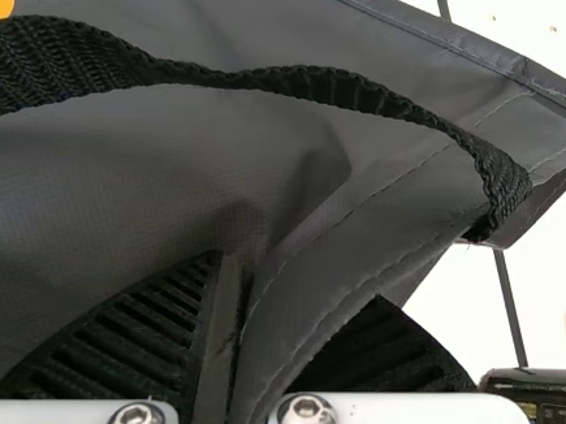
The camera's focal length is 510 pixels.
distance camera to the spot at (534, 262) ... 570 millimeters
distance between the spot at (501, 289) and the spot at (554, 255) ... 114 millimeters
the spot at (241, 43) z distance from camera ... 220 millimeters
Distance (the spot at (545, 14), the spot at (565, 276)) ... 349 millimeters
